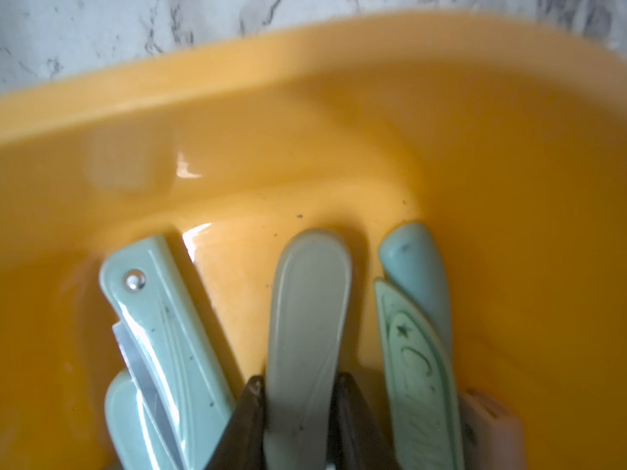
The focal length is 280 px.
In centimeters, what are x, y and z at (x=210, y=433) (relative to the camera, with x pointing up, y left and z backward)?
(-5.7, 3.2, -8.7)

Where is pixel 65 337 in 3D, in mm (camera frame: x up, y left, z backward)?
(-31, 80, -86)

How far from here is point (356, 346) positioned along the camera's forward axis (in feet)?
0.324

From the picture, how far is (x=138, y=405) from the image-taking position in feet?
0.289

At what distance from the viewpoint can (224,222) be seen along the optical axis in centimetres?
9.4

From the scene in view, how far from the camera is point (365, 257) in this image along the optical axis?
0.097m

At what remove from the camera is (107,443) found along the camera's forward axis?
93 millimetres

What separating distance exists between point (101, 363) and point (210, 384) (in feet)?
0.134

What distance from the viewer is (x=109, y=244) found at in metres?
0.088

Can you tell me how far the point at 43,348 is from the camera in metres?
0.082

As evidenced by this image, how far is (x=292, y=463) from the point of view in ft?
0.270

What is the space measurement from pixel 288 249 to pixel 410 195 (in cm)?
4.3

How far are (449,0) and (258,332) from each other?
124 millimetres

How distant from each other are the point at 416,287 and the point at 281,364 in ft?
0.150

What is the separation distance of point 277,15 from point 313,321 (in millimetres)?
97

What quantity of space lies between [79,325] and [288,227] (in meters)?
0.075

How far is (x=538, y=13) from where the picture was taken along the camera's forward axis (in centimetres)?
10.0

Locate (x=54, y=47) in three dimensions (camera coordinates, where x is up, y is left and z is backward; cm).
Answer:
(6.3, 9.4, -9.5)
